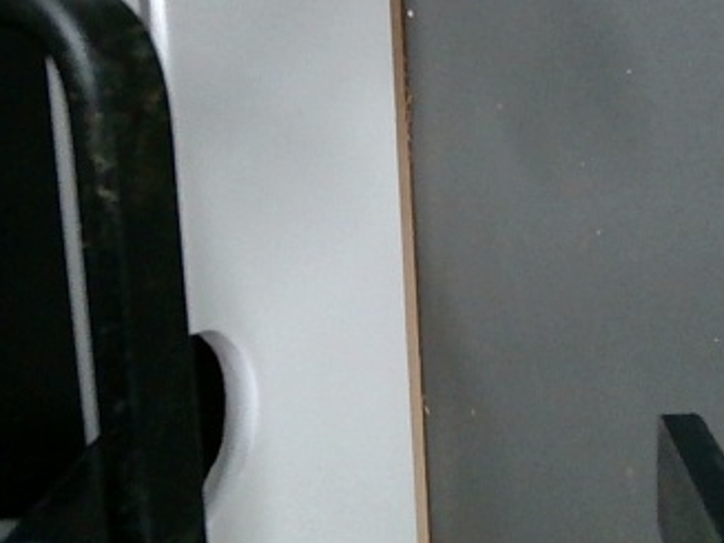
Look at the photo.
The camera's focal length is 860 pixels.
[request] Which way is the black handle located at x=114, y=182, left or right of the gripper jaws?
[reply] left
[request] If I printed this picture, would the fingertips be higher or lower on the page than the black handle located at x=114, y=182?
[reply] lower
